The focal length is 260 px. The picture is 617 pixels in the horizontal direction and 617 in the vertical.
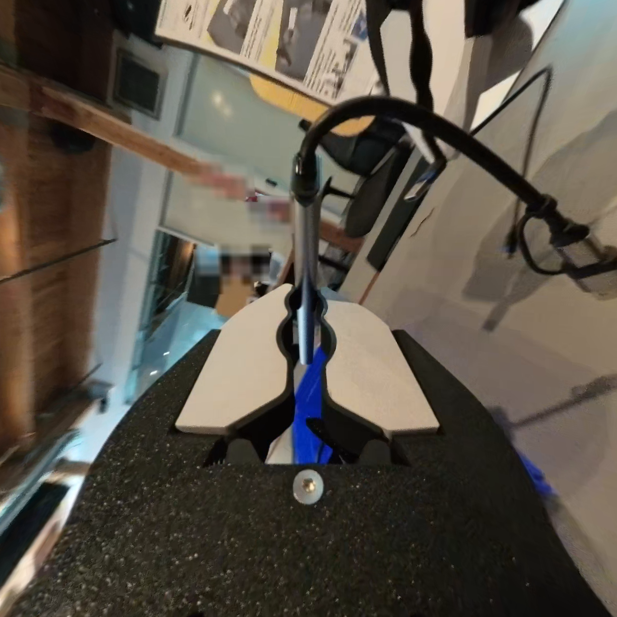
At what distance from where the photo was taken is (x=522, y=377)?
22.7 centimetres

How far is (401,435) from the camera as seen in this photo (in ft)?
0.202

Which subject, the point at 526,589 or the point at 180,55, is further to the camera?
the point at 180,55

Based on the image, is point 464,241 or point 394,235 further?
point 394,235

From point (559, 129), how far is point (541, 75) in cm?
11.7

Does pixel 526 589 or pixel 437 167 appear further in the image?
pixel 437 167

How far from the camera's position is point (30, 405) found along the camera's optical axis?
11.373 ft

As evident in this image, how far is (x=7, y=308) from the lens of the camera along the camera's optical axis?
2.759 m

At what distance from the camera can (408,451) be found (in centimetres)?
5.8

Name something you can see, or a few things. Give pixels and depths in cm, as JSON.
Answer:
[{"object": "slim silver USB hub", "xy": [305, 254], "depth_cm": 10.3}, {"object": "silver plug", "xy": [587, 263], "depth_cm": 16.6}]

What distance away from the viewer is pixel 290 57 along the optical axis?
0.432 m

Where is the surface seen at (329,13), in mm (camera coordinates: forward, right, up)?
(408, 34, 466)

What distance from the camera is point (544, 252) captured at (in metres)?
0.246

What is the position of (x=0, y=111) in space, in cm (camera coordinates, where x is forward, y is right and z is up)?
(202.0, -240.6, 153.9)

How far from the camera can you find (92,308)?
4.126 metres

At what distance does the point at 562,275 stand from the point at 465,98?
0.598ft

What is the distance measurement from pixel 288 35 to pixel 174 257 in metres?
4.327

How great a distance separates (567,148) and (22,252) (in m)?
3.891
